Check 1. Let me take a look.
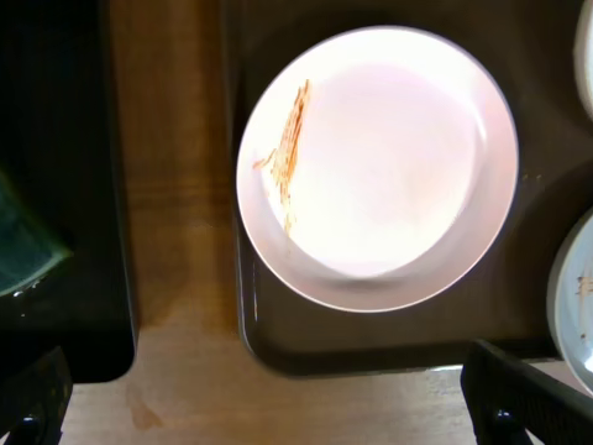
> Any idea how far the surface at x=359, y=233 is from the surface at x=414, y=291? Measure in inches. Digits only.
2.3
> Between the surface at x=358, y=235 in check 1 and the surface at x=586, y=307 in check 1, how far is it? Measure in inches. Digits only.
7.7
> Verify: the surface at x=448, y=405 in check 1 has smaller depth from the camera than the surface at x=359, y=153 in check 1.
Nope.
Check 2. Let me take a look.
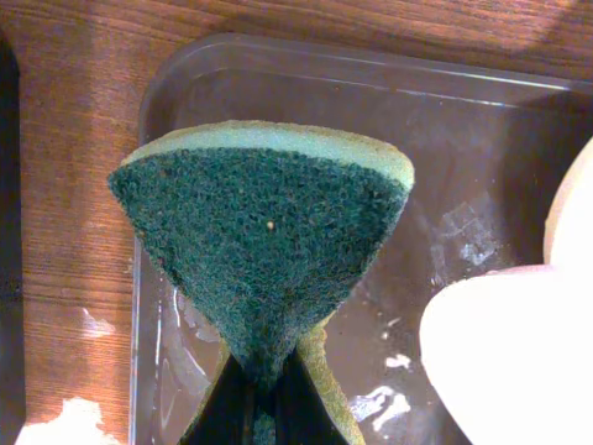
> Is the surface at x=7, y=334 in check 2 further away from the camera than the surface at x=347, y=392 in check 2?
Nope.
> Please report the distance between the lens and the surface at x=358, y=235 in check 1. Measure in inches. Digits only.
11.8
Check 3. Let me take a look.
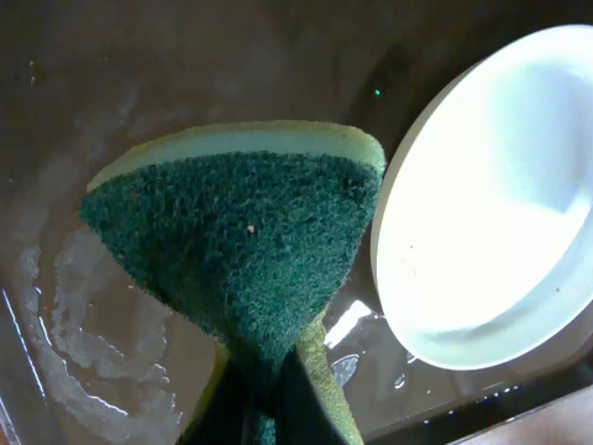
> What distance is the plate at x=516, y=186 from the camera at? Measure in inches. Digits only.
9.3
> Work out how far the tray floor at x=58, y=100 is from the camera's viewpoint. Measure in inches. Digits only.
5.5
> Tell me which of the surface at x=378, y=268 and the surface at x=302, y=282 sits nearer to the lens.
surface at x=302, y=282
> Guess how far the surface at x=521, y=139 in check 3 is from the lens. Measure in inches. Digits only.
8.8
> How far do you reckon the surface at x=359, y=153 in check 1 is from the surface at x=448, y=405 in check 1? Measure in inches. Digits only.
8.9
